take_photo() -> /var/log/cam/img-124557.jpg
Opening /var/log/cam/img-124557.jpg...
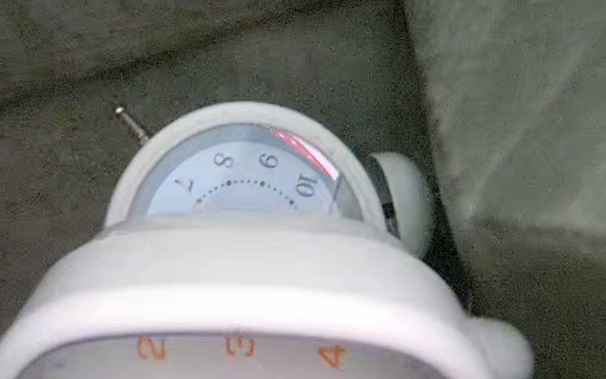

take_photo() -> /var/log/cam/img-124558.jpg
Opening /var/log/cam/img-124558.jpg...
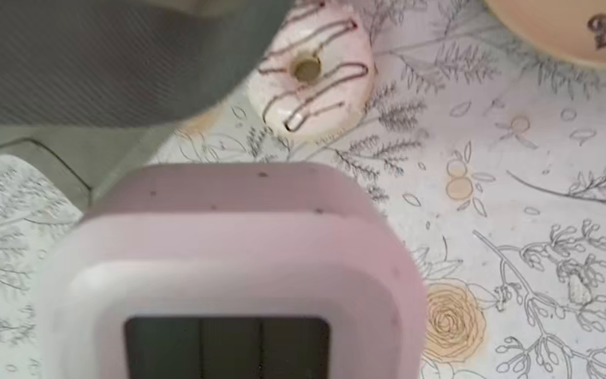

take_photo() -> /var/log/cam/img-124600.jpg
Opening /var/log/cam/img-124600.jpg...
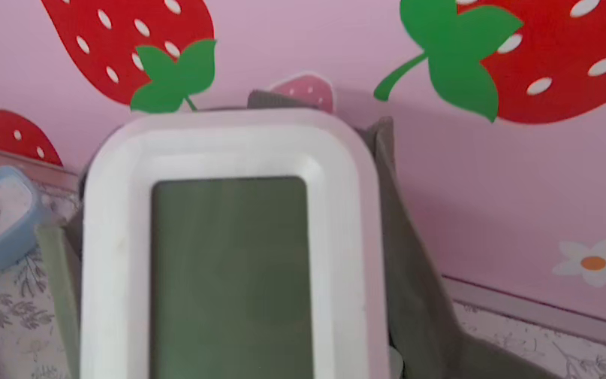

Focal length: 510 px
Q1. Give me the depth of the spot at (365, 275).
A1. Its depth is about 8.1 cm.

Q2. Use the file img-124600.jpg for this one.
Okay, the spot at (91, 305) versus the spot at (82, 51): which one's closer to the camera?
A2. That's the spot at (91, 305).

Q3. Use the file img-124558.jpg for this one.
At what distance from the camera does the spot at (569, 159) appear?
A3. Estimated at 27.7 cm.

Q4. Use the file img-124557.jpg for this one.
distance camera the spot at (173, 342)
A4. Approximately 7.8 cm.

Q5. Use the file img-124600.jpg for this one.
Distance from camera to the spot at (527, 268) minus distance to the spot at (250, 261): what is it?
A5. Around 42.2 cm deeper.

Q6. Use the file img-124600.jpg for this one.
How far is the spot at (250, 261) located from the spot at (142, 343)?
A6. Best guess: 2.1 cm.

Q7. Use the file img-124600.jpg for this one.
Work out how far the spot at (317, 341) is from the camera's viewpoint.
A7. Its depth is about 7.9 cm.

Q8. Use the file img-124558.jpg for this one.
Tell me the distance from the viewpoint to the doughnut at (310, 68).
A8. 26.4 cm from the camera.

